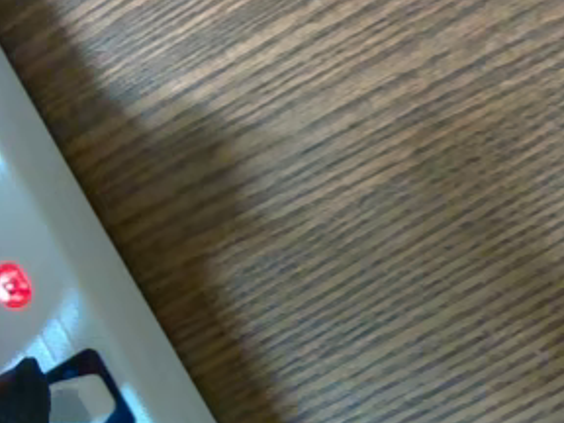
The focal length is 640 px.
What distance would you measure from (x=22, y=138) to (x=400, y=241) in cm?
7.1

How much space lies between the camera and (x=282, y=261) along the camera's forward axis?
0.120 metres

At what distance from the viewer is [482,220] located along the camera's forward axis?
109mm

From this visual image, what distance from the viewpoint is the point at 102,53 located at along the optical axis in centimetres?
12.8

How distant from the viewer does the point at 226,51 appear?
0.120 m

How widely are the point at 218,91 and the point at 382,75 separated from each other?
3.1 cm

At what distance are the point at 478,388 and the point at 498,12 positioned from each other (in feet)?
0.218

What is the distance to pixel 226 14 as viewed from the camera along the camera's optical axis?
0.120 metres

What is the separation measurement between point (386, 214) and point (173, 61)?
5.0 centimetres

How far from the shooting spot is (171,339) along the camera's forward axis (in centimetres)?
12.8

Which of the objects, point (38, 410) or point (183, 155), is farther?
point (183, 155)

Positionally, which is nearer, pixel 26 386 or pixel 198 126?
pixel 26 386

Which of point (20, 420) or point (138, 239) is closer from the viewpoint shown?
point (20, 420)

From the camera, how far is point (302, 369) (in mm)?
121

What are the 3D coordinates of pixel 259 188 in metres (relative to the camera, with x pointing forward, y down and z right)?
(0.121, -0.004, -0.004)

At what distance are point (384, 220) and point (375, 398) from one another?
33 millimetres

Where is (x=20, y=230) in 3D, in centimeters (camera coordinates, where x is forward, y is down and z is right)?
(11.3, 0.3, -4.4)

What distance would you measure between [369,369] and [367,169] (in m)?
0.036

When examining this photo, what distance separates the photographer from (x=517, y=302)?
0.356 feet

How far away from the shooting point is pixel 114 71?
12.7 cm

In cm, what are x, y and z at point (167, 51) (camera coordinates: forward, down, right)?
(12.4, -3.1, -2.2)
